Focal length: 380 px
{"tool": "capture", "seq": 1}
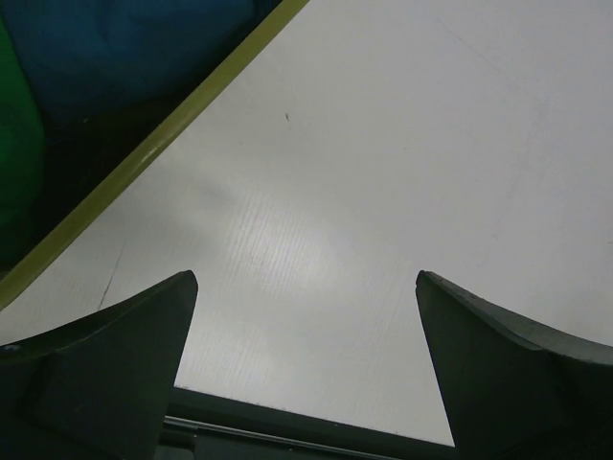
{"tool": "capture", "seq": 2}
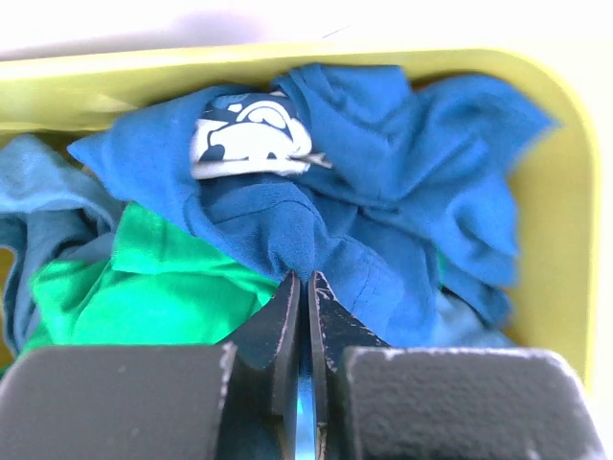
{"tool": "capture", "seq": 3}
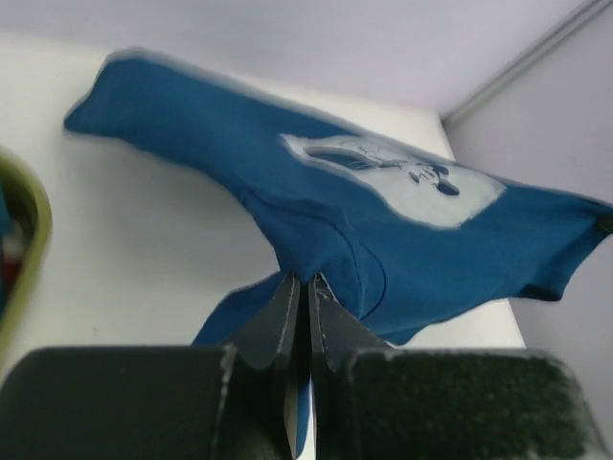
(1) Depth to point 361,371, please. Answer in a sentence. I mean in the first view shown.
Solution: The camera is 41.2 cm from point 361,371.
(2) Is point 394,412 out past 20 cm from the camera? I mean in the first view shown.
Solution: yes
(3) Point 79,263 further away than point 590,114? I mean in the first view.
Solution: no
